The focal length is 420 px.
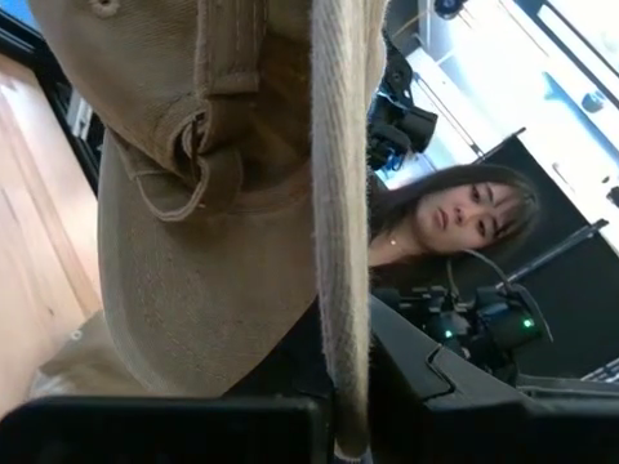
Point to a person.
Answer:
(457,219)

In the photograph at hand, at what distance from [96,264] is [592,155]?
239.0 centimetres

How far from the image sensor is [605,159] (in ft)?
6.854

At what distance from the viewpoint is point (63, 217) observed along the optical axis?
40.3 centimetres

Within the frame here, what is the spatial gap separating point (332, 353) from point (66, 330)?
32.9 centimetres

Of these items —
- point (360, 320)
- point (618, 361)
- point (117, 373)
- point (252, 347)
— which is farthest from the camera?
point (618, 361)

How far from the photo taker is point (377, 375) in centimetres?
6.7

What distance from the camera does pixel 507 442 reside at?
0.036m

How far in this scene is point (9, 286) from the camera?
0.994 ft

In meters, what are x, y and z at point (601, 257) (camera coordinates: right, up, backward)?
(1.016, -0.088, -1.485)

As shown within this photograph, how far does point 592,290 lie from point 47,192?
1.641 metres

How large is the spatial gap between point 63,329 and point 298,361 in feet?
1.077

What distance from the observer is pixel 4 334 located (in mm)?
277

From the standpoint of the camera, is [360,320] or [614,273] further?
[614,273]

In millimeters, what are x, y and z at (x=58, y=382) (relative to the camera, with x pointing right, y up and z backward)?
(-175, -104, -280)

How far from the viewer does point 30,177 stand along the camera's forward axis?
39.5 cm

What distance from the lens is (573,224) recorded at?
154.3 centimetres

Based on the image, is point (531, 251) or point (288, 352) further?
point (531, 251)
